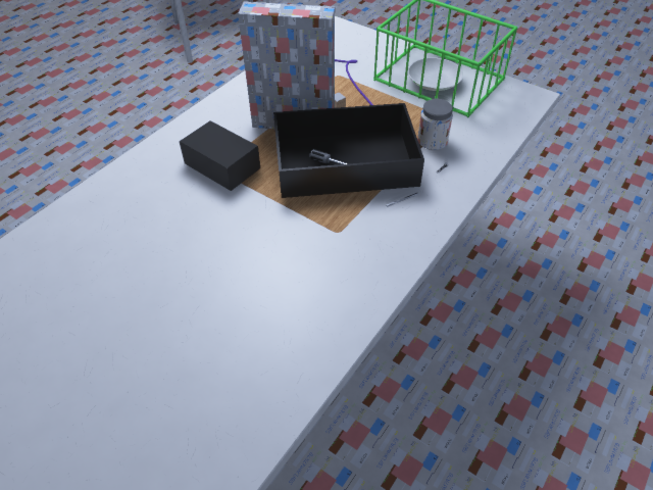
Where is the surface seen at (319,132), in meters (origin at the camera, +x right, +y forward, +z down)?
(-0.015, 1.351, -0.263)

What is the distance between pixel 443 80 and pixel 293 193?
572 millimetres

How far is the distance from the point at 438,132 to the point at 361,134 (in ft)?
0.603

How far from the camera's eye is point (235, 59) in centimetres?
270.0

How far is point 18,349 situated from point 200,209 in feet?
1.379

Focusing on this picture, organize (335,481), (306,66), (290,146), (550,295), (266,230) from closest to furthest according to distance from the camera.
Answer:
(266,230) → (306,66) → (290,146) → (335,481) → (550,295)

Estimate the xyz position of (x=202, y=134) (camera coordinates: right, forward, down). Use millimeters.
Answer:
(-270, 1267, -241)

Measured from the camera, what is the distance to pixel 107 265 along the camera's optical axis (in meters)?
1.108

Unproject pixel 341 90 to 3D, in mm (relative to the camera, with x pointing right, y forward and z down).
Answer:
(38, 1487, -397)

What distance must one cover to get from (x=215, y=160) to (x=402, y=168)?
1.274 ft

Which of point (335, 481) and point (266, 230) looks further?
point (335, 481)

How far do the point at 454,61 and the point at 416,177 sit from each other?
51.8 centimetres

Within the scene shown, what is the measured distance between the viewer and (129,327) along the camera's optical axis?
101.6 centimetres

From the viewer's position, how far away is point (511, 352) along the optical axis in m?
1.662

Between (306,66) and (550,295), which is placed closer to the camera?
(306,66)

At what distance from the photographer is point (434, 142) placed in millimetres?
1304

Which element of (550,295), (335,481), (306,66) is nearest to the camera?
(306,66)

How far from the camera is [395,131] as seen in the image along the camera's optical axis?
53.94 inches

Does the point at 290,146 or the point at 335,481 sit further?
the point at 335,481

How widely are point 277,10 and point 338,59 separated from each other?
1.356ft

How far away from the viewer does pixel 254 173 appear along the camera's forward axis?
127.8 cm

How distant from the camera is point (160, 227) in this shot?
1174mm

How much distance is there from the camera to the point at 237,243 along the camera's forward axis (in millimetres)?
1143
